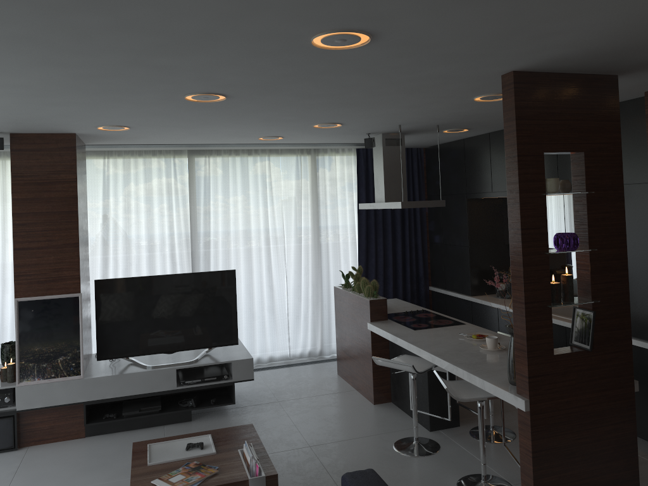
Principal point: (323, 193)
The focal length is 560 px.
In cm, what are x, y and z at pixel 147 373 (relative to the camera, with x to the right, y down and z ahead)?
(-151, 154, 478)

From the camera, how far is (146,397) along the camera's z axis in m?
5.20

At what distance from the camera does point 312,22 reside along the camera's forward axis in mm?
2128

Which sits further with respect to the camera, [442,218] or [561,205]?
[442,218]

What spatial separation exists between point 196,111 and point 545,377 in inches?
109

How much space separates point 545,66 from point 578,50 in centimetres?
31

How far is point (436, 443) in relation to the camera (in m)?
4.25

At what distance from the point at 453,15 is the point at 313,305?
5.19 meters

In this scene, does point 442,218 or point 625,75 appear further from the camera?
point 442,218

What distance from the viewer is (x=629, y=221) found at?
421 centimetres

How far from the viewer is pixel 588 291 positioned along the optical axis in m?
3.19

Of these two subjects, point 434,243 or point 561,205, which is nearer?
point 561,205

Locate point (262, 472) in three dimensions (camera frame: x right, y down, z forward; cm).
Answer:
(-35, 160, 320)

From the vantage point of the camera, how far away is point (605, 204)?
3225 mm

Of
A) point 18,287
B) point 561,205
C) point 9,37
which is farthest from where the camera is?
point 561,205

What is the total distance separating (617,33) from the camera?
245 cm

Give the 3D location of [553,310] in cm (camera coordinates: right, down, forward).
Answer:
(221, 113, 540)

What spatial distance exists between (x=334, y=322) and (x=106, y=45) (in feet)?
17.2

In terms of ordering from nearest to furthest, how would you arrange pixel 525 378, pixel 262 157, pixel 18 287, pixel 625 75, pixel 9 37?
1. pixel 9 37
2. pixel 525 378
3. pixel 625 75
4. pixel 18 287
5. pixel 262 157

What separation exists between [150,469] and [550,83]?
127 inches

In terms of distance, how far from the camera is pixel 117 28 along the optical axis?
82.9 inches

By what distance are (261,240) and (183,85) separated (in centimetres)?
376

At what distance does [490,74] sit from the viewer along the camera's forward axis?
3.14 m
